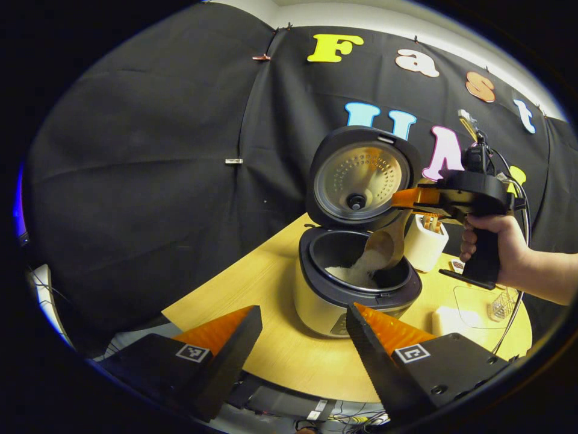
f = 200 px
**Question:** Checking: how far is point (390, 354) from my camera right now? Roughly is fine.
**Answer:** about 6 centimeters

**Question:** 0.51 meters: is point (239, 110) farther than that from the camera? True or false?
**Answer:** true

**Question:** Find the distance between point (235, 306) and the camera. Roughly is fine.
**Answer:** about 34 centimeters

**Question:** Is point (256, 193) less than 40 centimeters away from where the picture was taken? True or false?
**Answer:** false

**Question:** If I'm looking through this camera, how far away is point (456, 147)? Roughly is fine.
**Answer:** about 58 centimeters

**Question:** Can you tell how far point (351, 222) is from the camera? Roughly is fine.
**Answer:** about 42 centimeters

